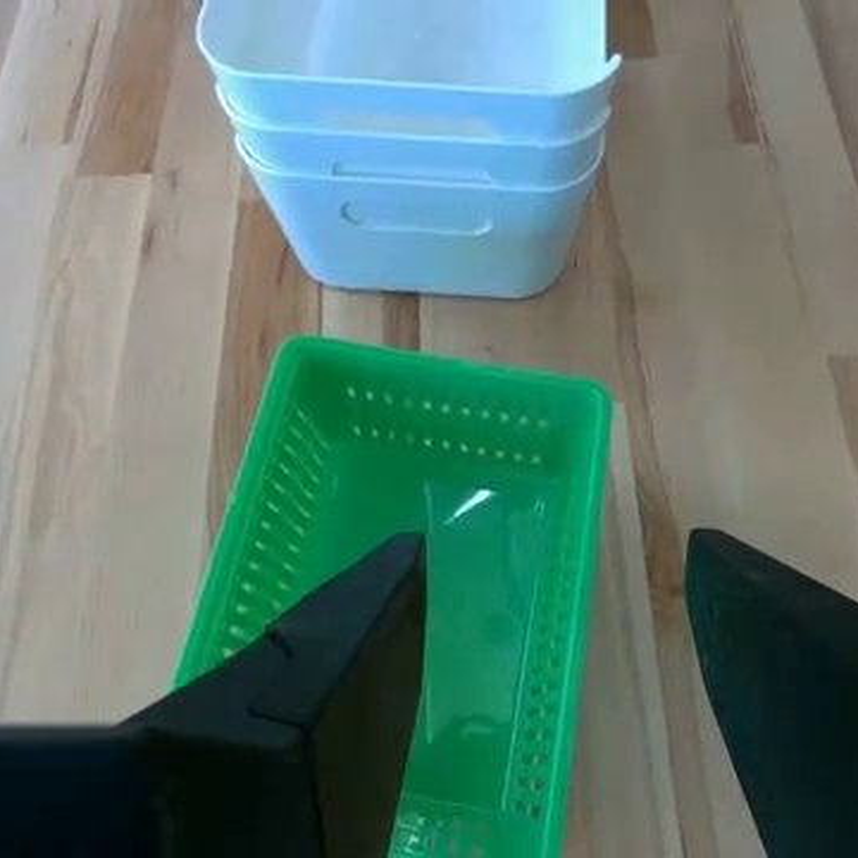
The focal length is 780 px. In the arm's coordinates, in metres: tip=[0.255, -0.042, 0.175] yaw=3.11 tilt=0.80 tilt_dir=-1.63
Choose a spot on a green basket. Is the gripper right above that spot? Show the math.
Green basket: pixel (353, 506)
Spot straight below the gripper: (519, 709)
Error right in the picture: about -0.063 m
Error up in the picture: about 0.077 m
Picture right, in the arm's axes = (cos(yaw), sin(yaw)) = (cos(3.11), sin(3.11)) = (-1.000, 0.032)
Picture up, in the arm's axes = (-sin(yaw), cos(yaw)) = (-0.032, -1.000)
Move = error right * picture right + error up * picture up = -0.063 * (-1.000, 0.032) + 0.077 * (-0.032, -1.000) = (0.061, -0.079) m
Goal = tip + move = (0.255, -0.042) + (0.061, -0.079) = (0.316, -0.121) m
Length of the move = sqrt(0.061^2 + (-0.079)^2) = 0.100 m
Lined up (within 0.02 m)? 0.100 >= 0.02, so no
